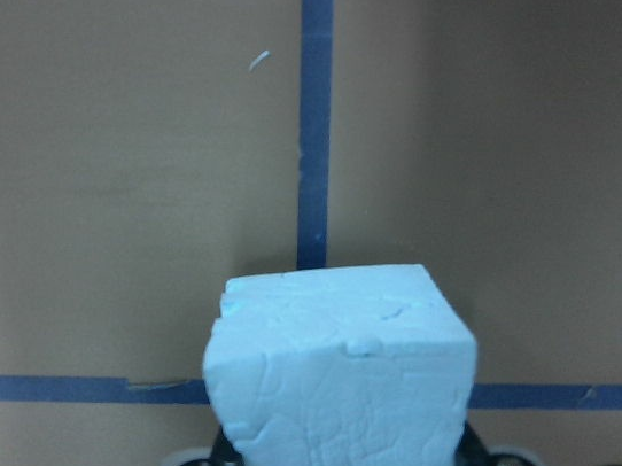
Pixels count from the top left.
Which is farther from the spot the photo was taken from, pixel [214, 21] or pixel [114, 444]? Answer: pixel [114, 444]
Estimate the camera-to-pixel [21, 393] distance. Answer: About 18.9 centimeters from the camera.
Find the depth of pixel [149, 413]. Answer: Pixel [149, 413] sits about 19.2 centimeters away.
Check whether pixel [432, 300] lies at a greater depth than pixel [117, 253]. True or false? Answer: false
